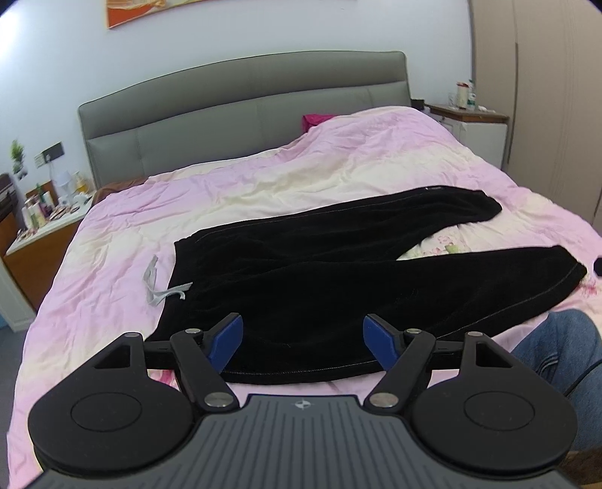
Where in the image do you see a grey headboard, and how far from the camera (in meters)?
(245,109), 1.210 meters

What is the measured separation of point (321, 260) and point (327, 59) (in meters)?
1.219

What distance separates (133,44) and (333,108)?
115.3cm

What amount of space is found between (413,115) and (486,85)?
1.180 meters

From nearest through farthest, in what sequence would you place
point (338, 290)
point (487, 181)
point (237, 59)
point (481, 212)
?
point (338, 290) < point (481, 212) < point (487, 181) < point (237, 59)

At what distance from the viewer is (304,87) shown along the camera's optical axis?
1.255 metres

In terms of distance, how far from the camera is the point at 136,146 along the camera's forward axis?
44.24 inches

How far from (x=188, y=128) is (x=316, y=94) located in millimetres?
653

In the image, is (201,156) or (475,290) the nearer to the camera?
(475,290)

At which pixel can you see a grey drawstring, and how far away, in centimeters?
(155, 298), 50.3 centimeters

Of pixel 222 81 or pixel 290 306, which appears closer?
pixel 290 306

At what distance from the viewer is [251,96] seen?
121.0cm

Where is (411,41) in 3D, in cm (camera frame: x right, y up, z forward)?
(71.7, 139.0, 138.9)

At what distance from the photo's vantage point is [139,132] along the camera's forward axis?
111.5 cm

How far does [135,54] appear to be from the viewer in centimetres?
100.3

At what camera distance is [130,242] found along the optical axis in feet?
2.268

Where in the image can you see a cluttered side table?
[48, 228]

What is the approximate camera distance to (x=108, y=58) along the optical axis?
37.37 inches

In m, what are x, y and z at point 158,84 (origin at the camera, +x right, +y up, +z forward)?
(-0.708, 0.809, 1.064)

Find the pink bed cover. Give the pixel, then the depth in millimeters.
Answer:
[113, 263], 611 millimeters

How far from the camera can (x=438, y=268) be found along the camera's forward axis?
505 millimetres
